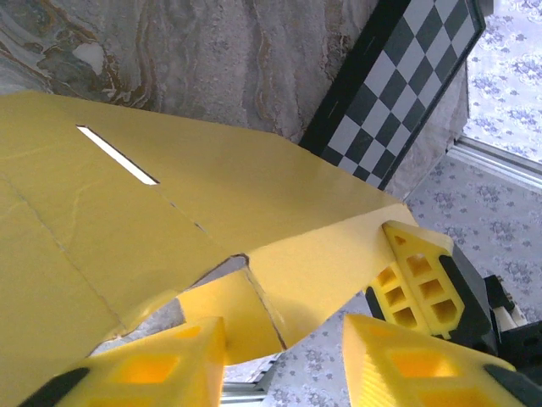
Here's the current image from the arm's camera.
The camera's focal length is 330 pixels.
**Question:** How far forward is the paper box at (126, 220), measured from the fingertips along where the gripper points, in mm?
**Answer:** 19mm.

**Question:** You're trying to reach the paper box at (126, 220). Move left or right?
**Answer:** Left.

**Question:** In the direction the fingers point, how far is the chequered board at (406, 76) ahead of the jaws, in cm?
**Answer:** 37.6cm.

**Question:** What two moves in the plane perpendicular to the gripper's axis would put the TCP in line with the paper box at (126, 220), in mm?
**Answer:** Left 47mm / up 24mm.

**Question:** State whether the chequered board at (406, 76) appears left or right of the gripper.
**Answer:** Right.

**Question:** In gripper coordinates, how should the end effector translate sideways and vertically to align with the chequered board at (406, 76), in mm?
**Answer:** Right 160mm / up 37mm.

